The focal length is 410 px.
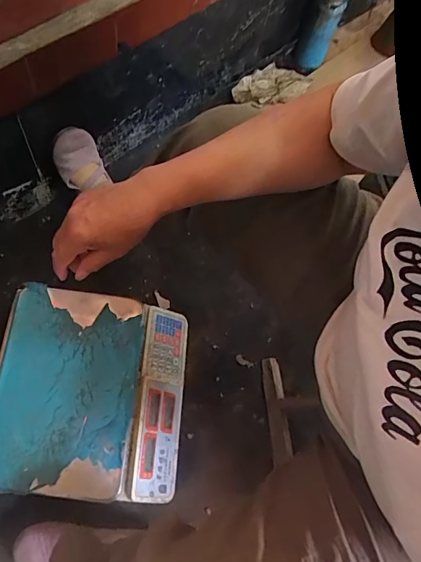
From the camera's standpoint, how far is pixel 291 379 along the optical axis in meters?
0.783

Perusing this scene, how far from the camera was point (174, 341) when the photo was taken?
0.764 meters

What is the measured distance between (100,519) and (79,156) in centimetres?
62.8

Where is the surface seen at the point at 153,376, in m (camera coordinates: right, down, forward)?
(-0.104, 0.168, 0.717)

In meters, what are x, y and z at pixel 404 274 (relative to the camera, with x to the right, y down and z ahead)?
(0.137, -0.005, 0.327)

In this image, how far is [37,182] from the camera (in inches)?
30.49

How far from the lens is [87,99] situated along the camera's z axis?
2.299 ft

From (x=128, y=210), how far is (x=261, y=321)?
0.504m

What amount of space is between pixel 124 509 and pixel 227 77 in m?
0.909

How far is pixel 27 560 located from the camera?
60.3cm

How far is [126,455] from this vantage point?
0.642 meters

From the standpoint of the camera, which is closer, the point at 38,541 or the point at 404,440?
the point at 404,440

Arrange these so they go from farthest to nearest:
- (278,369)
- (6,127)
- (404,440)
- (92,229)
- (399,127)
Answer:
(278,369) → (6,127) → (92,229) → (399,127) → (404,440)

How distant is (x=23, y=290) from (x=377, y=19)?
1132 millimetres

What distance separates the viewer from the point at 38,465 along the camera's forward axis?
1.962 feet

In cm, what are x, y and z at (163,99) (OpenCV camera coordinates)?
(-10.6, -38.2, 86.4)

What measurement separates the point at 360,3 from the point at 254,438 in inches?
43.83

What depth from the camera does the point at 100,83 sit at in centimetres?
69.1

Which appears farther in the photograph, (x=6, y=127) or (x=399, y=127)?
(x=6, y=127)

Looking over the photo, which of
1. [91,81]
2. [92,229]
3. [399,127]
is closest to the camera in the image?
[399,127]

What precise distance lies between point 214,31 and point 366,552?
0.847 metres

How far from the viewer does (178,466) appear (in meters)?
0.708

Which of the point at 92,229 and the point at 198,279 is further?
the point at 198,279
